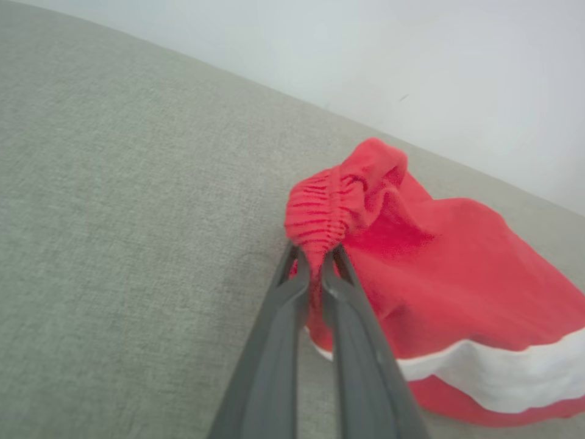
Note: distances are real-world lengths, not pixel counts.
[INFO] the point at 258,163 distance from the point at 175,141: 63 mm
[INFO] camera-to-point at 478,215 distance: 186 mm
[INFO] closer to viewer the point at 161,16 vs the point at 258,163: the point at 258,163
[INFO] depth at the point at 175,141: 221 mm
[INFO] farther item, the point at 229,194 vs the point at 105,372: the point at 229,194
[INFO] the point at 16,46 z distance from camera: 244 mm
